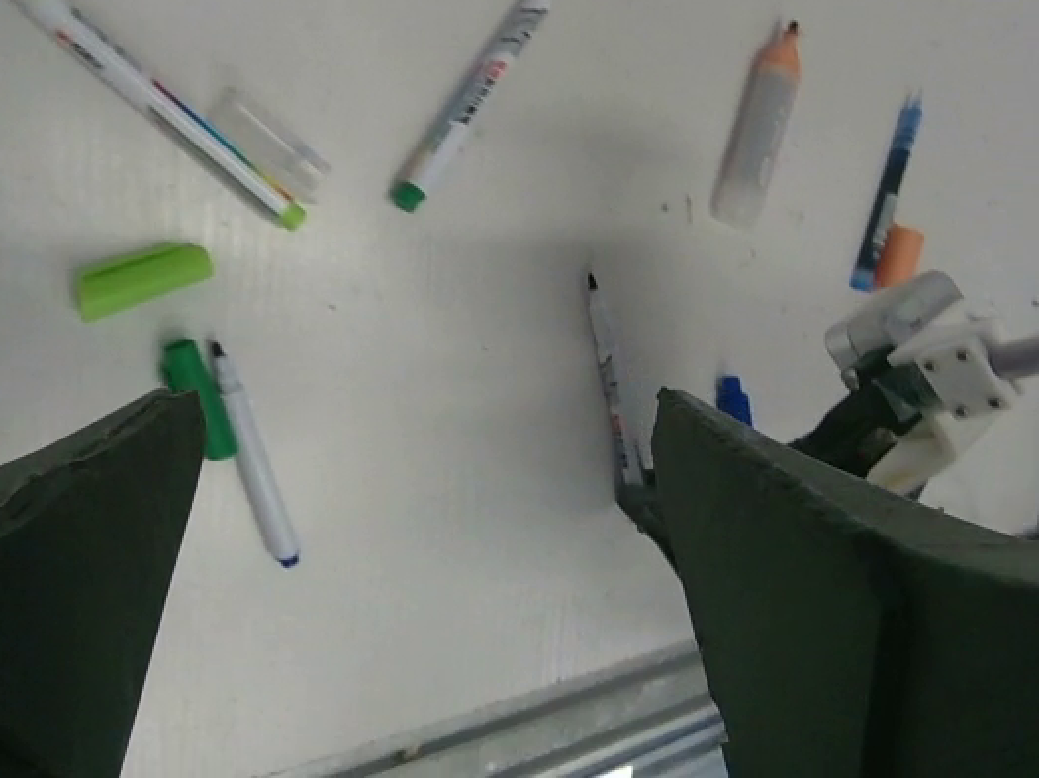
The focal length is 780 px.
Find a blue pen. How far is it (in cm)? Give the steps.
Pixel: (907, 125)
Opposite edges: (860, 290), (917, 96)
Size in the image = √((917 - 860)² + (290 - 96)²) = 202 px
Actual size ≈ 12.1 cm
Distance = focal length × actual size / size in the image = 780 × 12.1 / 202 = 46.7 cm
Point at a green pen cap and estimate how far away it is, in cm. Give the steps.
Pixel: (187, 373)
Opposite edges: (172, 343), (226, 458)
Size in the image = √((226 - 172)² + (458 - 343)²) = 127 px
Actual size ≈ 4.3 cm
Distance = focal length × actual size / size in the image = 780 × 4.3 / 127 = 26.4 cm
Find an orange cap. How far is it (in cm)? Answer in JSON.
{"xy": [780, 56], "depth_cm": 37.1}
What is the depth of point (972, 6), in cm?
47.4
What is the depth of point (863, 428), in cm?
26.7
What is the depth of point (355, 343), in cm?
28.8
